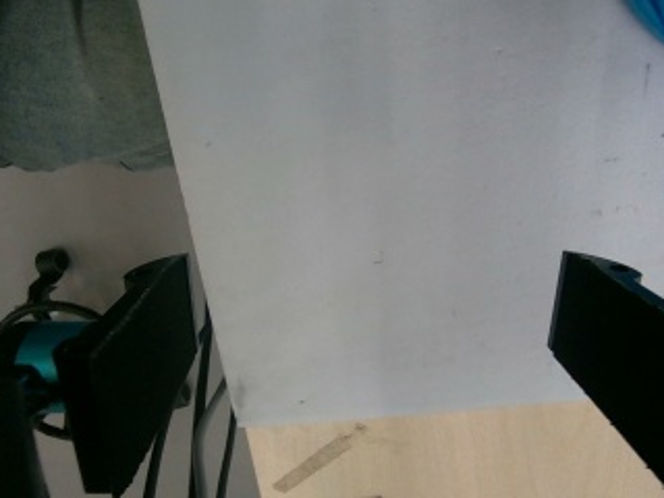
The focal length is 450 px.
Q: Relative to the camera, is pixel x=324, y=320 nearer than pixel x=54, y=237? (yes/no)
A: Yes
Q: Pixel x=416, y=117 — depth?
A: Relative to the camera, pixel x=416, y=117 sits at a depth of 8.9 inches.
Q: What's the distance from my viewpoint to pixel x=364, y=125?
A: Seen from the camera, pixel x=364, y=125 lies at a depth of 8.9 inches.
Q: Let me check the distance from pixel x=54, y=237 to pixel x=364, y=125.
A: The 3D distance between pixel x=54, y=237 and pixel x=364, y=125 comes to 31.3 inches.
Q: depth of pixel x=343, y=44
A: The distance between the lens and pixel x=343, y=44 is 8.5 inches.
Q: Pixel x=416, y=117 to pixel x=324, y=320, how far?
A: The real-world distance between pixel x=416, y=117 and pixel x=324, y=320 is approximately 4.7 inches.
